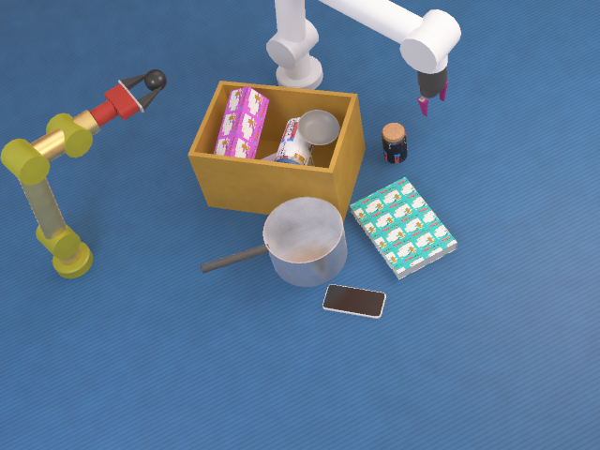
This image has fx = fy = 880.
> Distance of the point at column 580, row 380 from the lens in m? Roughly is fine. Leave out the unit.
2.0
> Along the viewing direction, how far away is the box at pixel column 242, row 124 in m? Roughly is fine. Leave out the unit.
2.2
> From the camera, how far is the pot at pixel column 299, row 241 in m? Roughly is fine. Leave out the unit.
2.3
